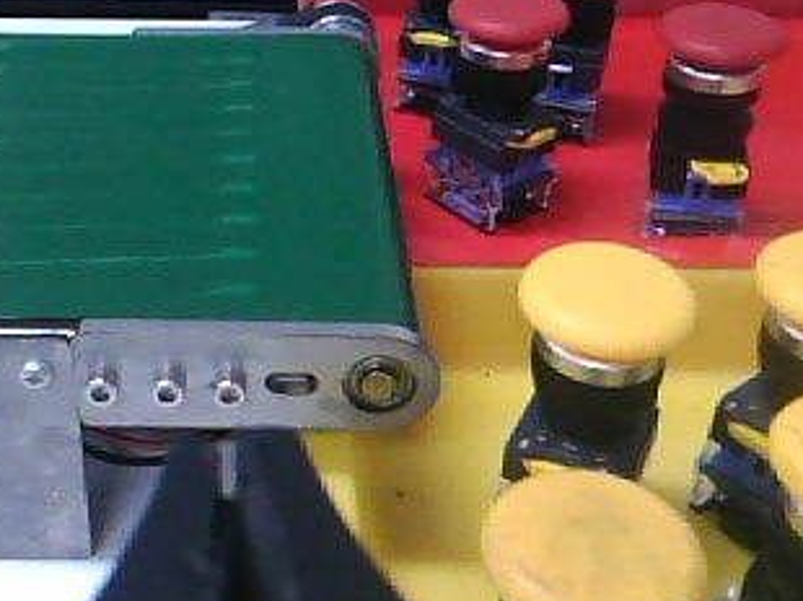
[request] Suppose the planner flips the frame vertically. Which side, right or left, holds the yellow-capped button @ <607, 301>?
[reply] Right
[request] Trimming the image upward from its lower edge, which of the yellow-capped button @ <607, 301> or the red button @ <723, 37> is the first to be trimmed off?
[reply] The yellow-capped button
